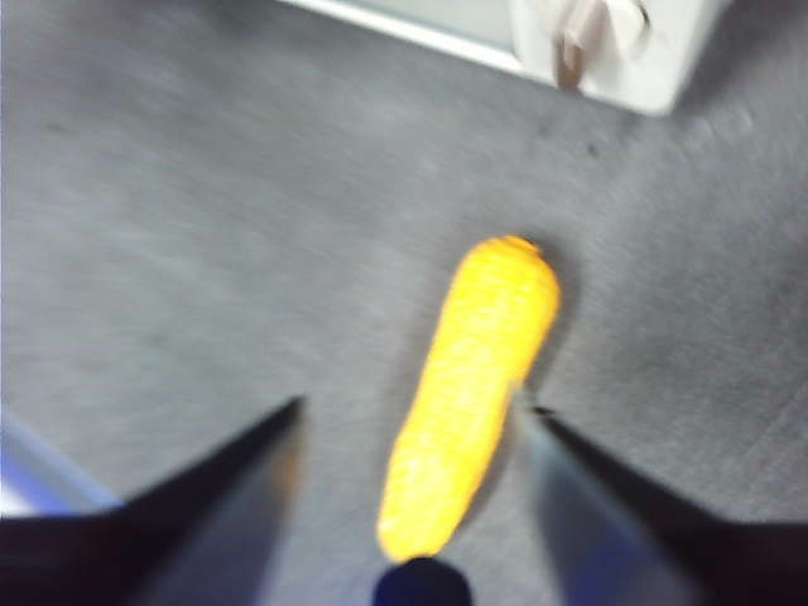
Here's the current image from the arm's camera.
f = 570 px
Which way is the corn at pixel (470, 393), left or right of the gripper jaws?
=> right
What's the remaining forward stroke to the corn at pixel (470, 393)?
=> 77 millimetres
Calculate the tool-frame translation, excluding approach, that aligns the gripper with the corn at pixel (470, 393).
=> right by 22 millimetres, down by 41 millimetres
